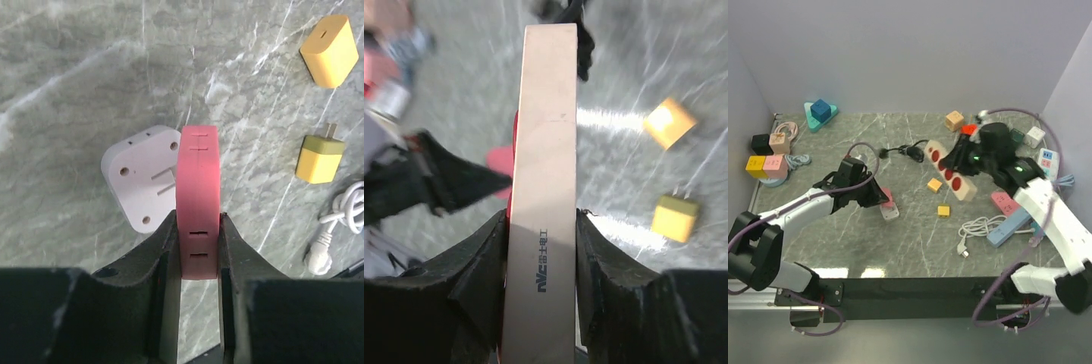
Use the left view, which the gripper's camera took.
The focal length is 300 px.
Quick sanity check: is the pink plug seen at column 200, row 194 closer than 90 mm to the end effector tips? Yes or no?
Yes
